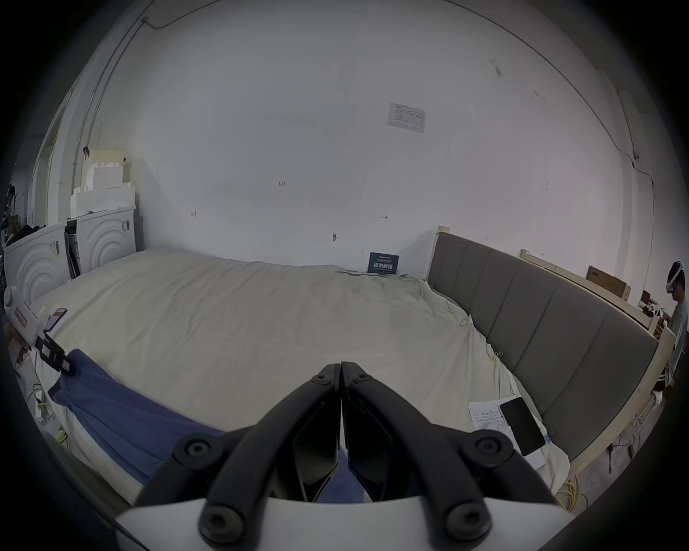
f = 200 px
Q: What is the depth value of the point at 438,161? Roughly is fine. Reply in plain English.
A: About 102 cm.
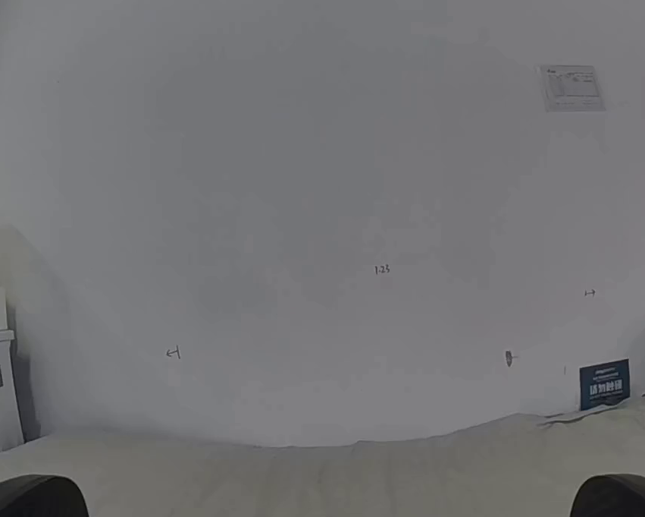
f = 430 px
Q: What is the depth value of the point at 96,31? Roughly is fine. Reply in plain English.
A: About 138 cm.
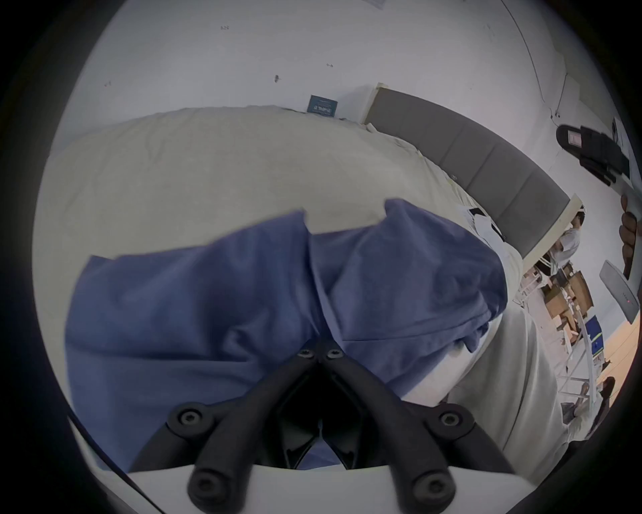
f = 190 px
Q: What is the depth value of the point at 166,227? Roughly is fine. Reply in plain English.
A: About 15 cm.
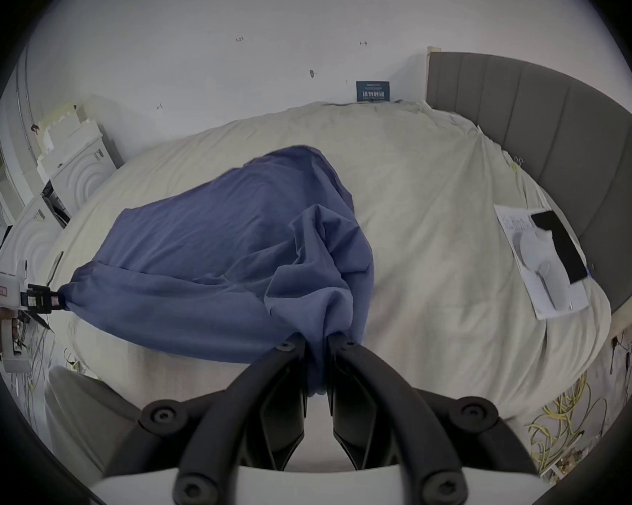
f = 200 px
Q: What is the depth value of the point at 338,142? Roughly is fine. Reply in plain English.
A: About 45 cm.
